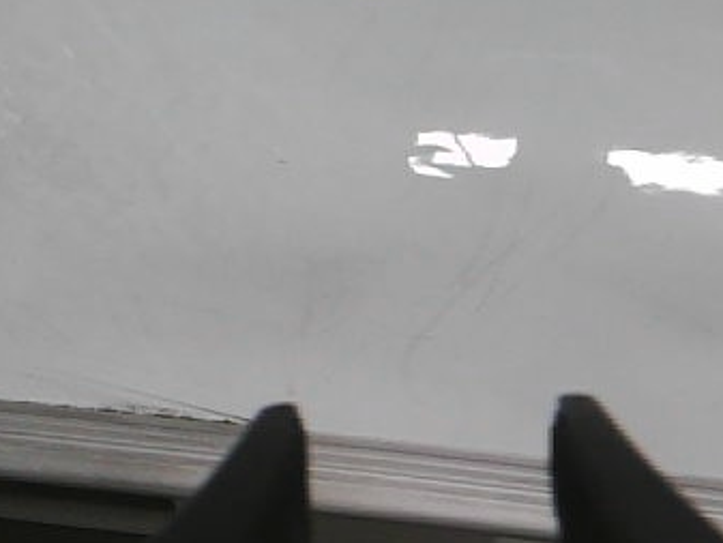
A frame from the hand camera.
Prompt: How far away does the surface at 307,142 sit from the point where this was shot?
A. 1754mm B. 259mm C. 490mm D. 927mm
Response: B. 259mm

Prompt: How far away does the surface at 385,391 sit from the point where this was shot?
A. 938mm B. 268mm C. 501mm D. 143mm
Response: B. 268mm

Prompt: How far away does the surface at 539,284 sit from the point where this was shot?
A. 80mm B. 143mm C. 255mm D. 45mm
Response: C. 255mm

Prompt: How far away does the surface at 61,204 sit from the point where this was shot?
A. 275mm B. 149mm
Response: A. 275mm

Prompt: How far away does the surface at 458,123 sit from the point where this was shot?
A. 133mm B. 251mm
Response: B. 251mm

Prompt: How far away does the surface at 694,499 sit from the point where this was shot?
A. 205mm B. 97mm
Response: B. 97mm

